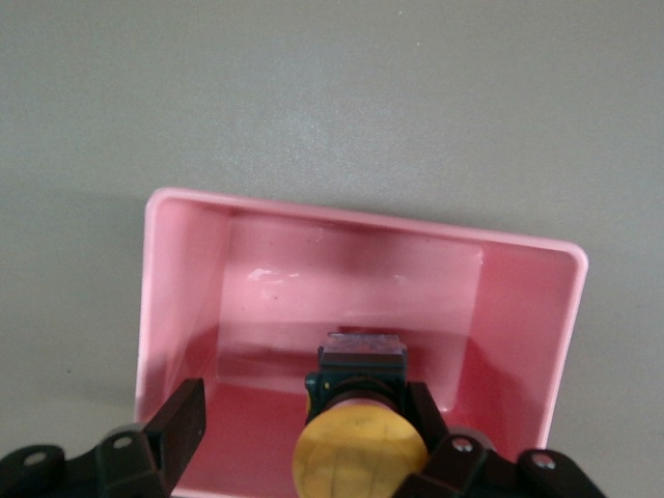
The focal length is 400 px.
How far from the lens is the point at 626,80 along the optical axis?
0.621 feet

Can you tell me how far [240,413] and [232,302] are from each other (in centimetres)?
5.3

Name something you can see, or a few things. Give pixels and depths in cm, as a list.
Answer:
- box [167,301]: 14.2 cm
- button [359,457]: 11.6 cm

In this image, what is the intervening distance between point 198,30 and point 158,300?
0.431ft

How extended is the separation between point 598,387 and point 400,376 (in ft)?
0.44

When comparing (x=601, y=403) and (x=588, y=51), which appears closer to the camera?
(x=588, y=51)

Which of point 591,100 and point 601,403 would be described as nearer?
point 591,100

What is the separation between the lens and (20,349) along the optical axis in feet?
0.69

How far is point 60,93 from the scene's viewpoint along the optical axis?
19.2cm

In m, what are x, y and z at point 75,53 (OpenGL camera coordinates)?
(-0.124, 0.094, -0.189)

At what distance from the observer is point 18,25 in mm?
188

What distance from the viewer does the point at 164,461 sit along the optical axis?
0.12 meters

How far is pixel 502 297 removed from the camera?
0.18 m

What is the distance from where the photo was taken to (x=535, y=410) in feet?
0.46

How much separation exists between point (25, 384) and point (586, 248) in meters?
0.30

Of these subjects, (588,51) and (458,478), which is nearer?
(458,478)

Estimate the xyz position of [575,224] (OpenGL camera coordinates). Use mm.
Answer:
(120, 13, -199)

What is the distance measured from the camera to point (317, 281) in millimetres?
202
